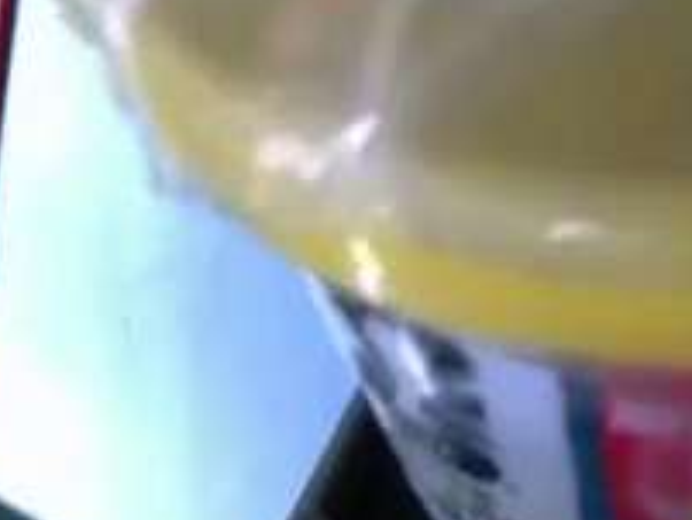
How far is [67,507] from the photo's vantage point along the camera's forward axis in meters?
0.312

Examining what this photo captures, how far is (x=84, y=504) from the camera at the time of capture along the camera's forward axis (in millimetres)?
310

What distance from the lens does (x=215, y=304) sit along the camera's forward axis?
0.337 metres

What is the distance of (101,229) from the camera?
37.3cm

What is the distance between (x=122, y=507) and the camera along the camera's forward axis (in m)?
0.305
